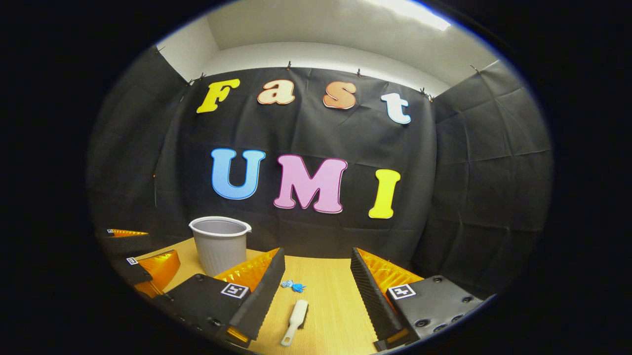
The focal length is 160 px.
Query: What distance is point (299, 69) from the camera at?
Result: ~0.807 m.
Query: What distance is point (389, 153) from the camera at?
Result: ~0.780 m.
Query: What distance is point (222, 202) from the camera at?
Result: ~0.742 m.
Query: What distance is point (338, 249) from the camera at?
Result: ~0.766 m.
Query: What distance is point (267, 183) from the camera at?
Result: ~0.754 m.
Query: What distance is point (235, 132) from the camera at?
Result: ~0.740 m.
